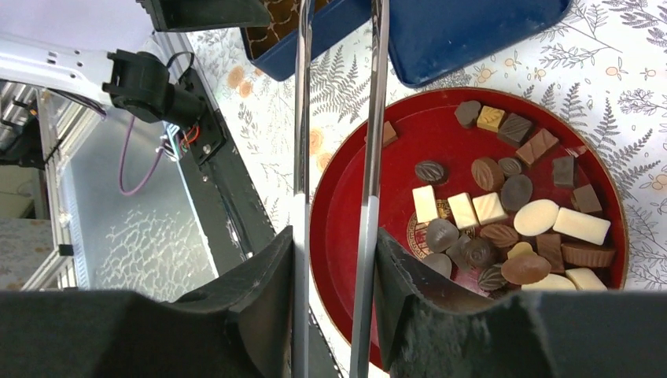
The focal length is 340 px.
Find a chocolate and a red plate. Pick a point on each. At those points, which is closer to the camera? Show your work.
Chocolate: pixel (543, 142), depth ~ 30.9 cm
Red plate: pixel (434, 139), depth ~ 37.7 cm
Comparison: 30.9 < 37.7
Answer: chocolate
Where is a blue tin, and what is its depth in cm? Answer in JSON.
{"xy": [344, 15], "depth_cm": 43.6}
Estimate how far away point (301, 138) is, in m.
0.135
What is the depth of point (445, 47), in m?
0.392
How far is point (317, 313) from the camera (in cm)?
41.6
